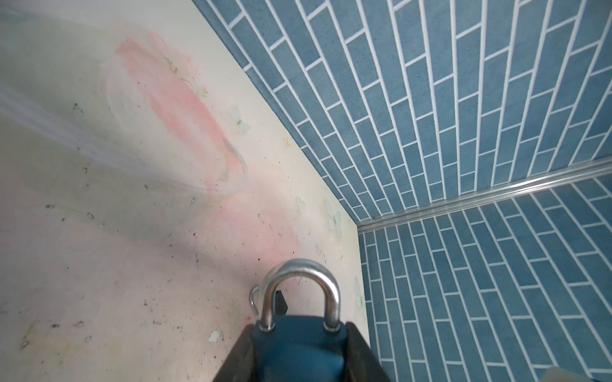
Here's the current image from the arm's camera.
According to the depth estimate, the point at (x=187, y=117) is 26 cm from the camera.
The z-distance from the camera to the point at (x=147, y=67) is 24 cm.
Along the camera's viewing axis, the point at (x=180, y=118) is 25 cm out.
